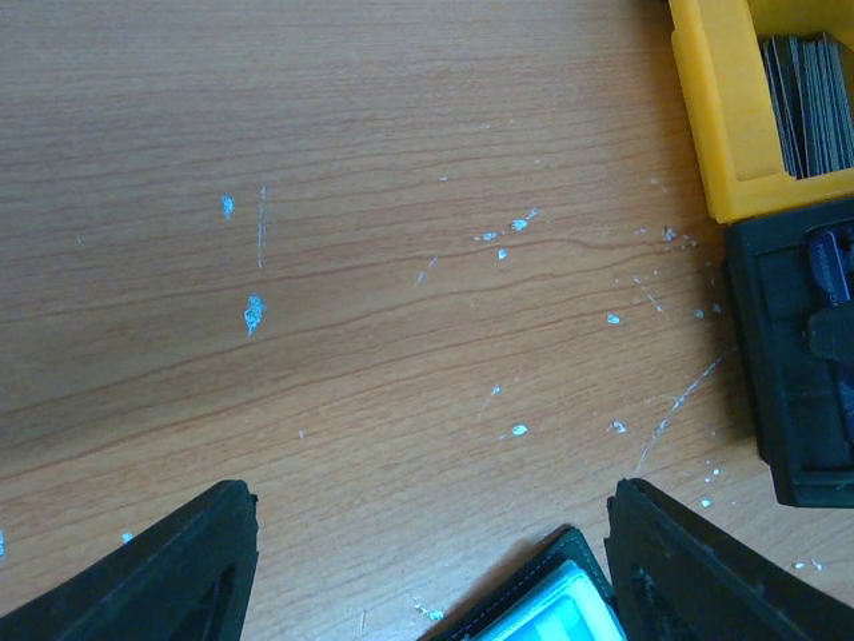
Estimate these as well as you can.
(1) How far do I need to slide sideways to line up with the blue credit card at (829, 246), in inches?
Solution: 6.3 inches to the right
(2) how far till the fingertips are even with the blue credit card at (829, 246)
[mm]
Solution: 130 millimeters
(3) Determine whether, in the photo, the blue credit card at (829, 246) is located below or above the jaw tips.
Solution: above
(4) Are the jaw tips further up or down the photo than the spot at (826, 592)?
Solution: up
